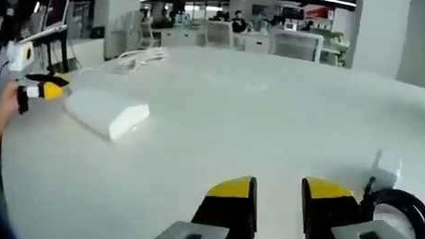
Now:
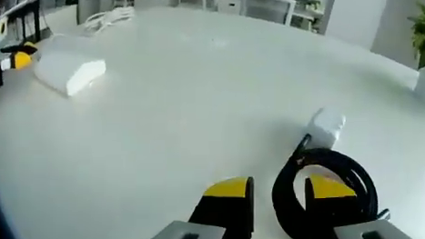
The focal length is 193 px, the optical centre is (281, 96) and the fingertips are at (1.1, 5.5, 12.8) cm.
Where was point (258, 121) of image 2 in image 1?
[301, 162]
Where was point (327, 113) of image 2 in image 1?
[385, 154]
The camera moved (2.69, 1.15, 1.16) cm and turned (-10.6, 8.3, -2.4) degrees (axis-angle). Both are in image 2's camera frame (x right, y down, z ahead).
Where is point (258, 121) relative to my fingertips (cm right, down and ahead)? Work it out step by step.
Same point in image 1: (301, 162)
Lens distortion: too large to triangulate
Depth by eye ≈ 25.5 cm
Right of the camera = (x - centre x) * depth / focal length = (258 - 281) * 25.5 / 193 = -3.0 cm
Down from the camera = (y - centre y) * depth / focal length = (121 - 96) * 25.5 / 193 = 3.3 cm
From the fingertips = (right, down, depth) - fingertips = (-3.0, 3.3, 25.5) - (1.1, 5.5, 12.8) = (-4.1, -2.2, 12.7) cm
Between the fingers? no
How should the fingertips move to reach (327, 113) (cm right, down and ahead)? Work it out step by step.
Same point in image 1: (385, 154)
Lens distortion: too large to triangulate
Depth by eye ≈ 20.7 cm
Right of the camera = (x - centre x) * depth / focal length = (327 - 281) * 20.7 / 193 = 4.9 cm
Down from the camera = (y - centre y) * depth / focal length = (113 - 96) * 20.7 / 193 = 1.8 cm
From the fingertips = (right, down, depth) - fingertips = (4.9, 1.8, 20.7) - (1.1, 5.5, 12.8) = (3.8, -3.7, 7.9) cm
Between the fingers? no
